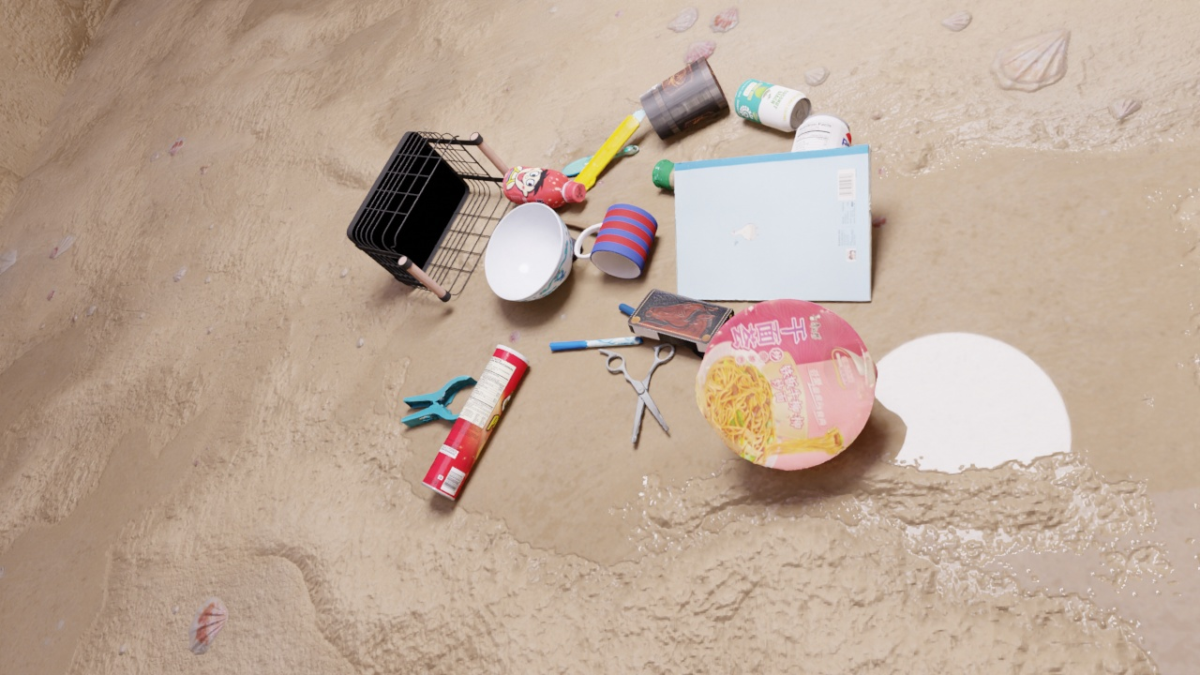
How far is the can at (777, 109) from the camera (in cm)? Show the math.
Edge pixels: (735, 95), (808, 115)
Real size ≈ 10.5 cm
Size in the image = sqrt((808 - 735)^2 + (115 - 95)^2) = 76 px
Focal length ≈ 860 px
Distance from the camera = focal length * real size / size in the image = 860 * 10.5 / 76 = 118.8 cm
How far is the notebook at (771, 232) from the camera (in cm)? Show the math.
Edge pixels: (674, 222), (871, 222)
Real size ≈ 24.2 cm
Size in the image = 871 - 674 = 197 px
Distance from the camera = focal length * real size / size in the image = 860 * 24.2 / 197 = 105.6 cm
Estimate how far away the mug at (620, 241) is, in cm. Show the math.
Edge pixels: (638, 206), (605, 274)
Real size ≈ 10.4 cm
Size in the image = sqrt((638 - 605)^2 + (274 - 206)^2) = 76 px
Distance from the camera = focal length * real size / size in the image = 860 * 10.4 / 76 = 117.7 cm
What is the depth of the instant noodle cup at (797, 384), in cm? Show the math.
Edge pixels: (695, 384), (876, 384)
Real size ≈ 19.4 cm
Size in the image = 876 - 695 = 181 px
Distance from the camera = focal length * real size / size in the image = 860 * 19.4 / 181 = 92.2 cm
